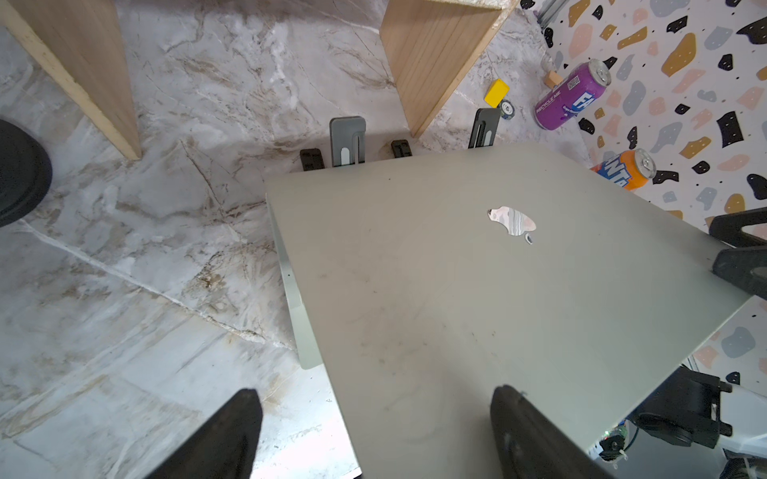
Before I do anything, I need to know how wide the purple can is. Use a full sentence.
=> From the image, the width of the purple can is estimated at 61 mm.
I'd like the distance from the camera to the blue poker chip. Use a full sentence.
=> The distance between the lens and the blue poker chip is 537 mm.
